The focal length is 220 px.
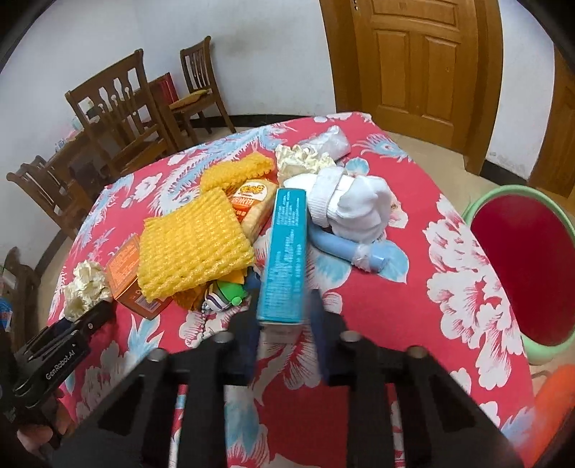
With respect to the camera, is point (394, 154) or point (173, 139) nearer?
point (394, 154)

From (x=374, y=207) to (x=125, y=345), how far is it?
22.9 cm

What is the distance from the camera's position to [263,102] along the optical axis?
4.845ft

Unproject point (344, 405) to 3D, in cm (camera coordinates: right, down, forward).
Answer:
(3.4, 9.8, 9.9)

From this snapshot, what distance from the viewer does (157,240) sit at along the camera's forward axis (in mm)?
138

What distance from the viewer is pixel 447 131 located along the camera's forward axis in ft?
3.347

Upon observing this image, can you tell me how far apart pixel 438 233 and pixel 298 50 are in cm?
143.9

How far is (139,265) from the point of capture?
119 mm

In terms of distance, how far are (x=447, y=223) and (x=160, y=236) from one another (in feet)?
0.782

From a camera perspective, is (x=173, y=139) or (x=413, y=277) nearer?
(x=413, y=277)

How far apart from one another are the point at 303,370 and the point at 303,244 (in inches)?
3.06

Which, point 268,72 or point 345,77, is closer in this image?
point 345,77

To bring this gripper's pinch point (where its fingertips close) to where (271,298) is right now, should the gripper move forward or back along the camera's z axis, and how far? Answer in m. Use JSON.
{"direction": "back", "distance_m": 0.030}

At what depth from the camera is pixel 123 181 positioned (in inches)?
14.12

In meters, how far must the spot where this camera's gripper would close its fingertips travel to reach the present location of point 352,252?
0.054

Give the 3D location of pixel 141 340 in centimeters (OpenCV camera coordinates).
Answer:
(-12.4, 8.7, 14.5)

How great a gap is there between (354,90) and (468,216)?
1.336m

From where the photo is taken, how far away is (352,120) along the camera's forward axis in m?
0.319

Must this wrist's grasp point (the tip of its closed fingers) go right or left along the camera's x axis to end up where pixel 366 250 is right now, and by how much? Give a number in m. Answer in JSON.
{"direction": "right", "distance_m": 0.052}

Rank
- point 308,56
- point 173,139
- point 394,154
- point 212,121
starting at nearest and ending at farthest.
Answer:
point 394,154 < point 308,56 < point 173,139 < point 212,121

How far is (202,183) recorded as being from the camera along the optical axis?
0.235 m

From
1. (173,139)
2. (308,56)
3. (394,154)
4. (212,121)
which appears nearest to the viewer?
(394,154)

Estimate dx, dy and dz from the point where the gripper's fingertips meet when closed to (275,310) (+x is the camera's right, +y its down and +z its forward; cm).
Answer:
(-0.6, -0.4, -3.3)

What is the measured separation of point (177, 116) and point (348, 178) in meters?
1.638

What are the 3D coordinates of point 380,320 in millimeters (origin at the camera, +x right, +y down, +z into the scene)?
(62, 53, 128)

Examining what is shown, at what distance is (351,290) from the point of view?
0.146 meters

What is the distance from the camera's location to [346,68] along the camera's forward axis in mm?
986
